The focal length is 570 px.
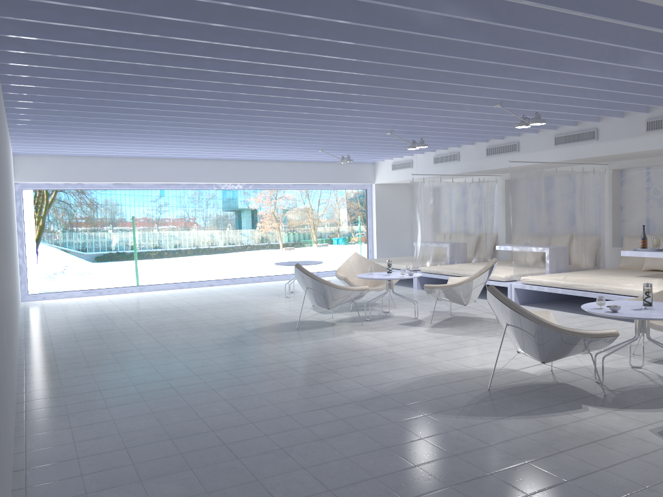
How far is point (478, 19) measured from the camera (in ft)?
11.5

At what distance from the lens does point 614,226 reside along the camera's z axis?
28.8 ft

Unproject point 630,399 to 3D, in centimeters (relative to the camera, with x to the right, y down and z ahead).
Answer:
(200, 101, 384)

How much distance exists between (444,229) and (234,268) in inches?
205

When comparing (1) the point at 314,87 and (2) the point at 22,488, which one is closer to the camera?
(2) the point at 22,488

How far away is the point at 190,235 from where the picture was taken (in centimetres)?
1260

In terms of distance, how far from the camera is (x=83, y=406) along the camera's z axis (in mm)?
4026

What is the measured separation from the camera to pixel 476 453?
10.00 feet

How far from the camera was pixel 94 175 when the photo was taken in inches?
394

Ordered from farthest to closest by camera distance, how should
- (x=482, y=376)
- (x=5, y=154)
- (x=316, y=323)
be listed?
(x=316, y=323), (x=5, y=154), (x=482, y=376)

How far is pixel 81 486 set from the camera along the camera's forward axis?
9.13 ft

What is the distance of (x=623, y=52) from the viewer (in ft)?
15.4

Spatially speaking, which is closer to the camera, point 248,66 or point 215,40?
point 215,40

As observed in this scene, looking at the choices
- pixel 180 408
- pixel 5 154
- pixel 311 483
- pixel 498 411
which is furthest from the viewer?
pixel 5 154

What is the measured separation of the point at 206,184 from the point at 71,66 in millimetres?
6730

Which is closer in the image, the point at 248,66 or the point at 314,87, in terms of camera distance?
the point at 248,66

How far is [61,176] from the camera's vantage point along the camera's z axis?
9.75 metres

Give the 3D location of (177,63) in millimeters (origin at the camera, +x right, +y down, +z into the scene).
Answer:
(-1175, -1413, 4389)

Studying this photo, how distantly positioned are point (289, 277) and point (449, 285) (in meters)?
5.91

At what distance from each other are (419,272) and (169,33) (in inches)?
272

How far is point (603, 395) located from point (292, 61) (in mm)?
3321

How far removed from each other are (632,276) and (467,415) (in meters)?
4.94

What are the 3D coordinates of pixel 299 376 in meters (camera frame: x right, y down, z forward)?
(-0.26, 1.03, 4.63)
